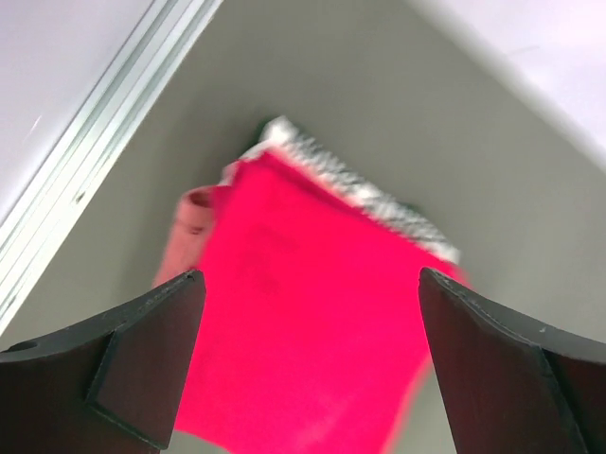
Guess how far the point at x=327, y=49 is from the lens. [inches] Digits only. 15.6
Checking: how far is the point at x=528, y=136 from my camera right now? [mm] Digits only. 458
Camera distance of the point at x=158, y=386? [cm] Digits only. 10.5
